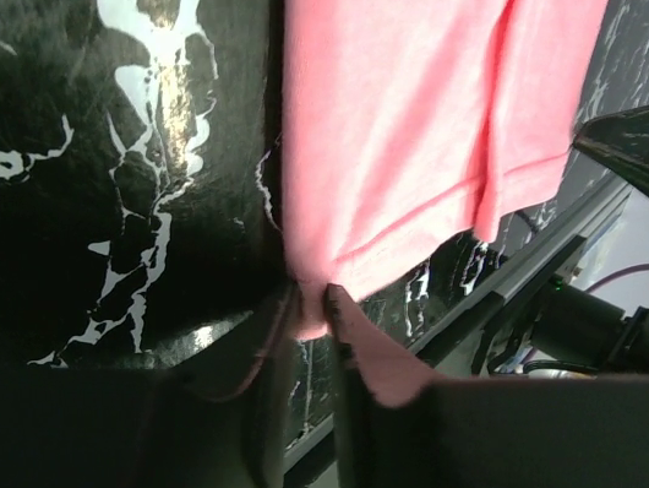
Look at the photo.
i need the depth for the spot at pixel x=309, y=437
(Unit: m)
0.211 meters, roughly.
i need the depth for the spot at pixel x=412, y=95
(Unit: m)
0.149 meters, roughly.
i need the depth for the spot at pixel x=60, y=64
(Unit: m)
0.077 meters, roughly.
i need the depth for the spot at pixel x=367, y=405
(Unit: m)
0.066 meters, roughly.
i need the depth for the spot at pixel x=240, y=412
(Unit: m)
0.065 meters, roughly.
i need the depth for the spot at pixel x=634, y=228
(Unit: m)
0.642 meters, roughly.
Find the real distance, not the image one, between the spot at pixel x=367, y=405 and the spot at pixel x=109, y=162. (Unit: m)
About 0.066 meters, straight-line.
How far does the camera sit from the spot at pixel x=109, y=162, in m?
Roughly 0.091 meters.
